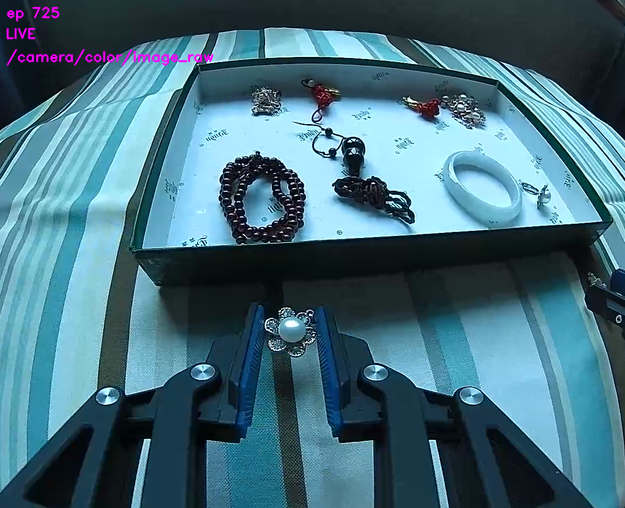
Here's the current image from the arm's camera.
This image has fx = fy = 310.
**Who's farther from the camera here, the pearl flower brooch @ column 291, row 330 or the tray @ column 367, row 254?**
The tray.

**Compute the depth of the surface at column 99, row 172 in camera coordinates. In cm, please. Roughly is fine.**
20cm.

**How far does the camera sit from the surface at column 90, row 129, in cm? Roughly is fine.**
23cm.

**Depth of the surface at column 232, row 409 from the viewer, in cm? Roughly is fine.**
7cm.

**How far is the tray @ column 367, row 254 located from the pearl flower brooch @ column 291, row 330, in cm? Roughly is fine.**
5cm.

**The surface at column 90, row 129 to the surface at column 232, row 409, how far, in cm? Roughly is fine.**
31cm.

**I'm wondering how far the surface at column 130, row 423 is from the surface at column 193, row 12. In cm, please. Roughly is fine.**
82cm.

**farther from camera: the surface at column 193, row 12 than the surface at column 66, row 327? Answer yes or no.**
Yes.

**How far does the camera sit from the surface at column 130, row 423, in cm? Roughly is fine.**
6cm.

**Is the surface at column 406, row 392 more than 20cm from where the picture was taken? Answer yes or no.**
No.

